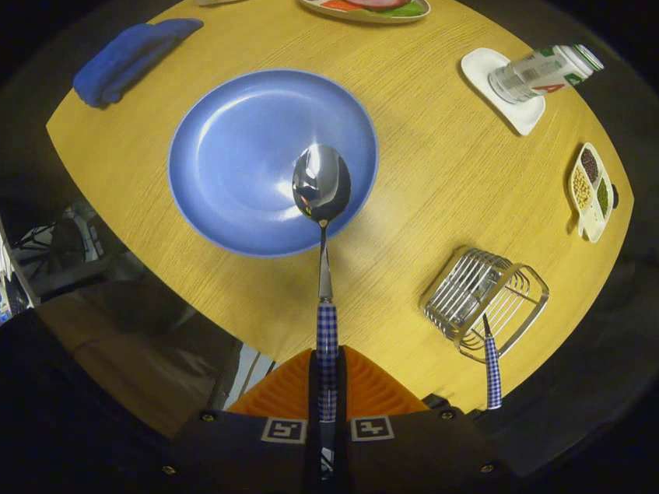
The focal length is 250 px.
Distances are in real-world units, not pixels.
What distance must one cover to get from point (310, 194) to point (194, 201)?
13.5 cm

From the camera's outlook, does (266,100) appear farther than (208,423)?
Yes

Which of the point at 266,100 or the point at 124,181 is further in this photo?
the point at 124,181

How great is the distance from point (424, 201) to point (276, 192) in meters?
0.154

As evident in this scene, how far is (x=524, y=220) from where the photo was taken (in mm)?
261

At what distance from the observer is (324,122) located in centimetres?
22.8

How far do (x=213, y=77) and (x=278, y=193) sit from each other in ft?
0.651

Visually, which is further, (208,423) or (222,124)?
(222,124)

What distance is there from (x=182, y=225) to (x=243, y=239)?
0.087 m

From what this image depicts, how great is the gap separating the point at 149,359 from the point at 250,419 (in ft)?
1.025

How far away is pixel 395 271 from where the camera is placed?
27.2 cm

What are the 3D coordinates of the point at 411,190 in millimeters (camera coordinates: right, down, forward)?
(87, -69, 253)

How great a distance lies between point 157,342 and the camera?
0.947 feet

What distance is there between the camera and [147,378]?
8.91 inches

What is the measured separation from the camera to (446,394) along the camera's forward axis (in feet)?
1.065

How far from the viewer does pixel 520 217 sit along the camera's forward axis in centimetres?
26.0

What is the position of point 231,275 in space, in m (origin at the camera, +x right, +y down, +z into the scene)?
(-0.109, 0.036, 0.268)

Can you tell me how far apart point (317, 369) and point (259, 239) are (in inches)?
6.26

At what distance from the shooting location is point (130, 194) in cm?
24.5

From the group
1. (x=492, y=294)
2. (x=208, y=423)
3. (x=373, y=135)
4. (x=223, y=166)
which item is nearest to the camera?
(x=208, y=423)

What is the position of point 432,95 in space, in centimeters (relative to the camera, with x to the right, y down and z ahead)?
(11.8, -20.2, 22.8)

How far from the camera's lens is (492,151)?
0.242 meters

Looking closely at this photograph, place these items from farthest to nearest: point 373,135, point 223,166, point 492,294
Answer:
1. point 223,166
2. point 373,135
3. point 492,294
